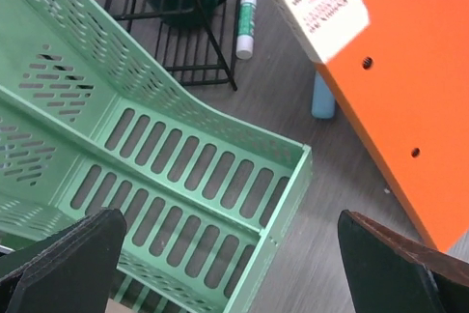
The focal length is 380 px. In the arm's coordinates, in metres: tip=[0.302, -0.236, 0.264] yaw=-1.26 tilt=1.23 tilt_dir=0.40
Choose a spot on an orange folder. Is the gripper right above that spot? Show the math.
Orange folder: pixel (436, 81)
Going straight down, the gripper lands at: (290, 272)
Offset right in the image: about 0.123 m
Offset up in the image: about 0.118 m
Image right, in the arm's axes = (cos(yaw), sin(yaw)) = (cos(-1.26), sin(-1.26)) = (0.306, -0.952)
Image up, in the arm's axes = (-sin(yaw), cos(yaw)) = (0.952, 0.306)
Move = offset right * image right + offset up * image up = 0.123 * (0.306, -0.952) + 0.118 * (0.952, 0.306) = (0.150, -0.081) m
Goal = tip + move = (0.302, -0.236) + (0.150, -0.081) = (0.452, -0.317) m
Distance to move = sqrt(0.150^2 + (-0.081)^2) = 0.170 m
Lined up (within 0.02 m)? 0.170 >= 0.02, so no
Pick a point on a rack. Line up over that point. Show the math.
Rack: pixel (199, 57)
Going straight down, the gripper lands at: (290, 272)
Offset right in the image: about -0.097 m
Offset up in the image: about 0.259 m
Image right, in the arm's axes = (cos(yaw), sin(yaw)) = (cos(-1.26), sin(-1.26)) = (0.306, -0.952)
Image up, in the arm's axes = (-sin(yaw), cos(yaw)) = (0.952, 0.306)
Move = offset right * image right + offset up * image up = -0.097 * (0.306, -0.952) + 0.259 * (0.952, 0.306) = (0.217, 0.172) m
Goal = tip + move = (0.302, -0.236) + (0.217, 0.172) = (0.519, -0.064) m
Distance to move = sqrt(0.217^2 + 0.172^2) = 0.277 m
Lined up already (within 0.02 m)? 0.277 >= 0.02, so no
